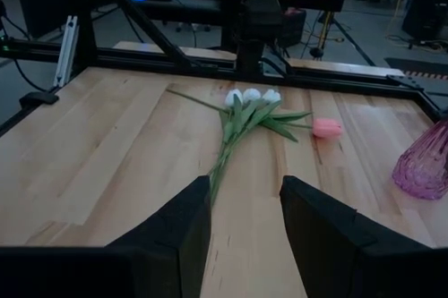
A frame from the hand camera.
To centre the pink vase, which direction would be counterproductive to pan, right or left?

left

If the photo were rotated 180 degrees, which side would the pink vase end up on, right or left?

left

